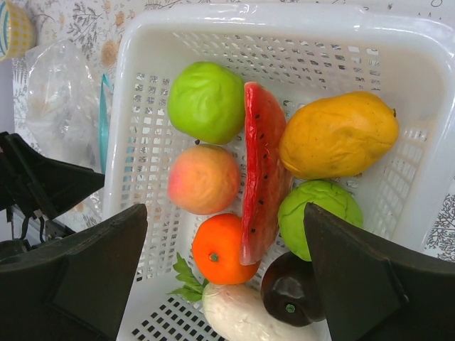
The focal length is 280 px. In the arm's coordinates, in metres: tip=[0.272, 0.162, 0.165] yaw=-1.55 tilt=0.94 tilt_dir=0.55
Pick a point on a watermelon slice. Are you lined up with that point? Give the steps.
Watermelon slice: at (269, 181)
Where the gripper would land, going straight down: (294, 186)
Offset right in the picture ≈ -0.025 m
Offset up in the picture ≈ 0.002 m
Picture right, in the arm's axes = (cos(yaw), sin(yaw)) = (cos(-1.55), sin(-1.55)) = (0.021, -1.000)
Picture up, in the arm's axes = (-sin(yaw), cos(yaw)) = (1.000, 0.021)
Move = offset right × picture right + offset up × picture up = -0.025 × (0.021, -1.000) + 0.002 × (1.000, 0.021) = (0.001, 0.025) m
New position = tip + move = (0.272, 0.162) + (0.001, 0.025) = (0.273, 0.187) m
Length of the move = √(0.001² + 0.025²) = 0.025 m
Lined up (within 0.02 m)? 0.025 ≥ 0.02, so no
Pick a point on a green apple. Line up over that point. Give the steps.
Green apple: at (206, 106)
Where the gripper would land, going straight down: (294, 186)
Offset right in the picture ≈ -0.070 m
Offset up in the picture ≈ 0.066 m
Picture right, in the arm's axes = (cos(yaw), sin(yaw)) = (cos(-1.55), sin(-1.55)) = (0.021, -1.000)
Picture up, in the arm's axes = (-sin(yaw), cos(yaw)) = (1.000, 0.021)
Move = offset right × picture right + offset up × picture up = -0.070 × (0.021, -1.000) + 0.066 × (1.000, 0.021) = (0.065, 0.071) m
New position = tip + move = (0.272, 0.162) + (0.065, 0.071) = (0.337, 0.233) m
Length of the move = √(0.065² + 0.071²) = 0.096 m
Lined up before the move (within 0.02 m)? 0.096 ≥ 0.02, so no
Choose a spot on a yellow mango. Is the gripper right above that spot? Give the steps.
Yellow mango: at (335, 136)
Where the gripper would land, going straight down: (294, 186)
Offset right in the picture ≈ 0.034 m
Offset up in the picture ≈ 0.039 m
Picture right, in the arm's axes = (cos(yaw), sin(yaw)) = (cos(-1.55), sin(-1.55)) = (0.021, -1.000)
Picture up, in the arm's axes = (-sin(yaw), cos(yaw)) = (1.000, 0.021)
Move = offset right × picture right + offset up × picture up = 0.034 × (0.021, -1.000) + 0.039 × (1.000, 0.021) = (0.040, -0.033) m
New position = tip + move = (0.272, 0.162) + (0.040, -0.033) = (0.312, 0.129) m
Length of the move = √(0.040² + (-0.033)²) = 0.052 m
Lined up (within 0.02 m)? 0.052 ≥ 0.02, so no
